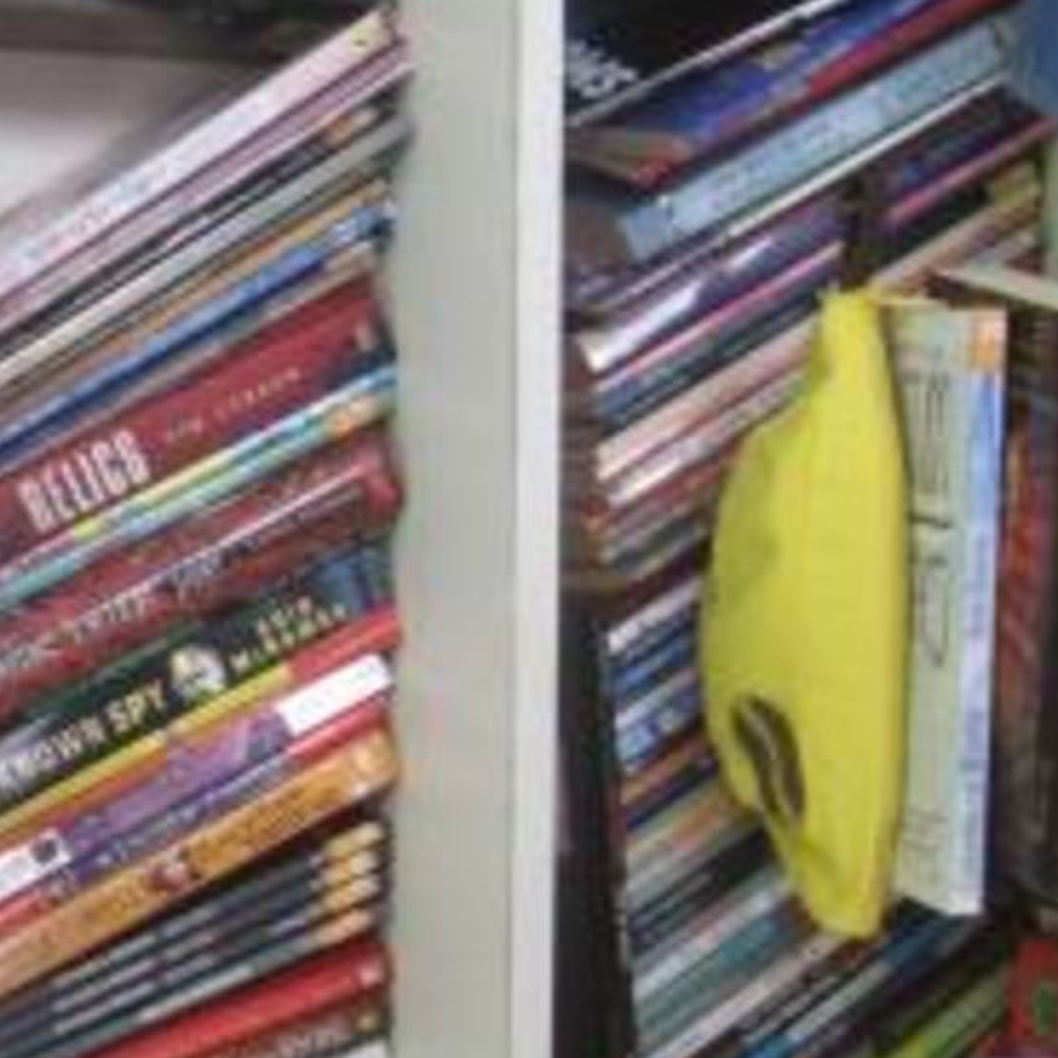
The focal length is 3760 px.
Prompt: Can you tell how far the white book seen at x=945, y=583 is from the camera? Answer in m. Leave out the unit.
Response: 1.22

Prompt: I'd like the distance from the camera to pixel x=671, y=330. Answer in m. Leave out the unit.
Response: 1.29

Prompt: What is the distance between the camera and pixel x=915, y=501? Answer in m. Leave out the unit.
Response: 1.23

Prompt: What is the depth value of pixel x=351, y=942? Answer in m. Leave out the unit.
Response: 1.30

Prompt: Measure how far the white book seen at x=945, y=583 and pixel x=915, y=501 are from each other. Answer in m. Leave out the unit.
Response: 0.03

